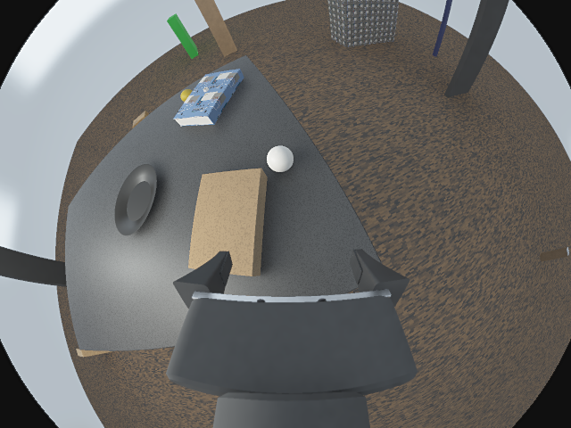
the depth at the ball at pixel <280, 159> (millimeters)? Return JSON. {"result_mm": 281}
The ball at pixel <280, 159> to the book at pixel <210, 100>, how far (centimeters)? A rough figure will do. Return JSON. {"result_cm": 27}
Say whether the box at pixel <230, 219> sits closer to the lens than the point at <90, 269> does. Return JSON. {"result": true}
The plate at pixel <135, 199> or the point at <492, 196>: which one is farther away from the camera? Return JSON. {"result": "point at <492, 196>"}
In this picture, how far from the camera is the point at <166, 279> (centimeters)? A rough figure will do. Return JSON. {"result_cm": 31}
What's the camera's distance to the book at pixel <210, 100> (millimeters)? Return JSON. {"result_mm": 377}
